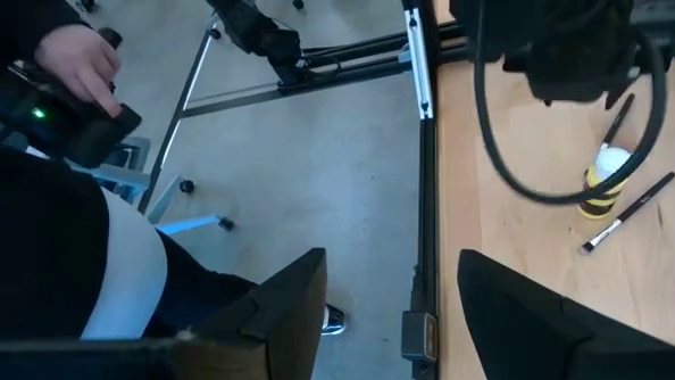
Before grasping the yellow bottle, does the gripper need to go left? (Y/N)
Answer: N.
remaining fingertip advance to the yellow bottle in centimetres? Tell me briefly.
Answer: About 27.1 cm, forward only.
